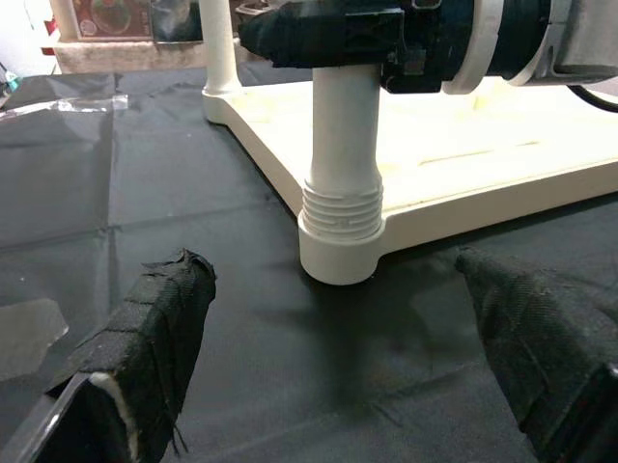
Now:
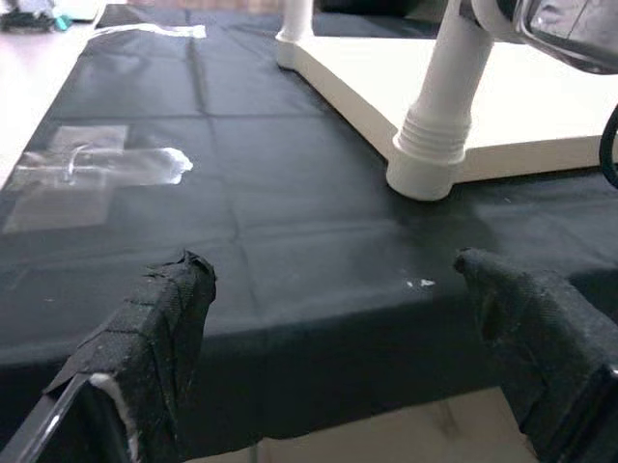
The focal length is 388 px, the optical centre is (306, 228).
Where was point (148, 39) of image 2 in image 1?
[58, 119]
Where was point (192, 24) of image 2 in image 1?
[116, 94]
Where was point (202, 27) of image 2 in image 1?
[125, 97]
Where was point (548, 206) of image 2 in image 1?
hidden
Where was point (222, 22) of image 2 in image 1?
[152, 87]
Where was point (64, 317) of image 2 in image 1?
out of view
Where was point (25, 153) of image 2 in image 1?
out of view
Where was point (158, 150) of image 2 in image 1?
[27, 297]
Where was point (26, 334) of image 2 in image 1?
out of view
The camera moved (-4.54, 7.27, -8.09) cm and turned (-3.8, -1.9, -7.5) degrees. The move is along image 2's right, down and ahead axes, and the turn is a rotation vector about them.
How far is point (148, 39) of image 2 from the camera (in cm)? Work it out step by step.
In image 1: (58, 119)
Lens distortion: small
Corrected for the turn = (58, 119) rotated by (3.8, 1.9, 7.5) degrees = (88, 62)
Shift in x = 88 - 148 = -60 px
Pixels from centre = 88 - 306 = -218 px
Depth = (focal length × move right - pixels from centre × move ahead) / shift = (388 × (-4.54) - (-218) × (-8.09)) / (-60) = (-1761.52 - 1763.62) / (-60) = -3525.14 / (-60) = 58.8 cm
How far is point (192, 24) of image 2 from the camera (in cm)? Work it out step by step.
In image 1: (116, 94)
Lens distortion: small
Corrected for the turn = (116, 94) rotated by (3.8, 1.9, 7.5) degrees = (148, 43)
Shift in x = 148 - 192 = -44 px
Pixels from centre = 148 - 306 = -158 px
Depth = (focal length × move right - pixels from centre × move ahead) / shift = (388 × (-4.54) - (-158) × (-8.09)) / (-44) = (-1761.52 - 1278.22) / (-44) = -3039.74 / (-44) = 69.1 cm
